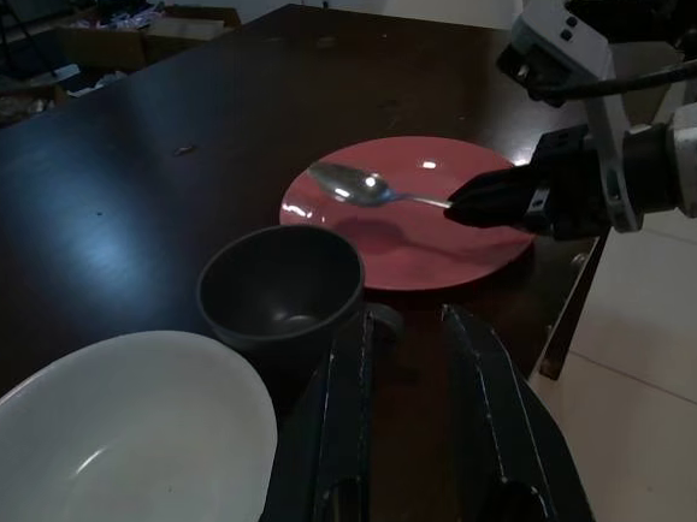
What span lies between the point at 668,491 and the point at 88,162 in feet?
3.457

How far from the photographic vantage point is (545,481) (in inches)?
2.48

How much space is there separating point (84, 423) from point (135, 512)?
55 millimetres

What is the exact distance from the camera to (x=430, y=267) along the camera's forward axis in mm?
351

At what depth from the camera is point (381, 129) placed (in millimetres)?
550

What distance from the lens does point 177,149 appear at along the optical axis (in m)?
0.556

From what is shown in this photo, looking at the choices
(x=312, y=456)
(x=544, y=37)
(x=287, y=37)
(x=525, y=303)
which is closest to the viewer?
(x=312, y=456)

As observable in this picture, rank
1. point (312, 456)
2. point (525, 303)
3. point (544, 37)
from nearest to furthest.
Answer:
point (312, 456)
point (544, 37)
point (525, 303)

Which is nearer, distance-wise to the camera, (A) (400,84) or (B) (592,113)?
(B) (592,113)

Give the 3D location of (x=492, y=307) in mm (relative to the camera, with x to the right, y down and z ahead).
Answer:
(94, 30, 317)

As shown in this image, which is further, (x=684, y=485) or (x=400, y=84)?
(x=684, y=485)

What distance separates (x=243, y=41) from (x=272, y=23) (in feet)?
0.277

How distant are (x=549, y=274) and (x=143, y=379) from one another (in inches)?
10.27

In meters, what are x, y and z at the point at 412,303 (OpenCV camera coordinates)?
(0.043, 0.029, 0.331)

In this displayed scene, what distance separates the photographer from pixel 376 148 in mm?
485

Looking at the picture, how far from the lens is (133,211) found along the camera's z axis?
0.471 meters

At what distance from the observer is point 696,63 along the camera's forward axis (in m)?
0.188

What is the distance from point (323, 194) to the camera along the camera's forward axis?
1.436 feet

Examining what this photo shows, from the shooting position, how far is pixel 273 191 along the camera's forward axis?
0.473 metres

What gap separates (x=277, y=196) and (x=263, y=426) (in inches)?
10.82

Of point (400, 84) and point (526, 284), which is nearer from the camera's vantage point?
point (526, 284)

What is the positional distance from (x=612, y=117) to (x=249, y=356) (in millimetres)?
222

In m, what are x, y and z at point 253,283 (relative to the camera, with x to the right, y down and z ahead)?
(-0.061, 0.014, 0.317)
